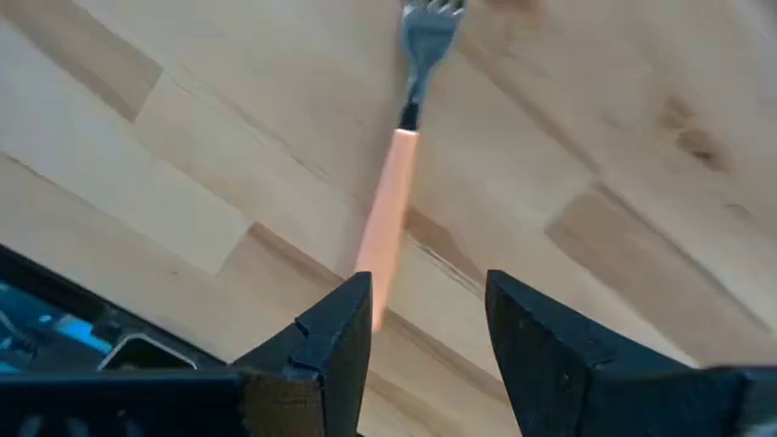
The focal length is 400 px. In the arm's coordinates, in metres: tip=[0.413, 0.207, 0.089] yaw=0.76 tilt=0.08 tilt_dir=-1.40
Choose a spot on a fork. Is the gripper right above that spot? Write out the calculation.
Fork: pixel (430, 17)
Where the gripper would land: (426, 177)
Offset right in the picture ≈ 0.000 m
Offset up in the picture ≈ 0.071 m
Picture right, in the arm's axes = (cos(yaw), sin(yaw)) = (cos(0.76), sin(0.76)) = (0.725, 0.689)
Picture up, in the arm's axes = (-sin(yaw), cos(yaw)) = (-0.689, 0.725)
Move = offset right × picture right + offset up × picture up = 0.000 × (0.725, 0.689) + 0.071 × (-0.689, 0.725) = (-0.049, 0.051) m
New position = tip + move = (0.413, 0.207) + (-0.049, 0.051) = (0.364, 0.258) m
Length of the move = √((-0.049)² + 0.051²) = 0.071 m
Lined up (within 0.02 m)? 0.071 ≥ 0.02, so no
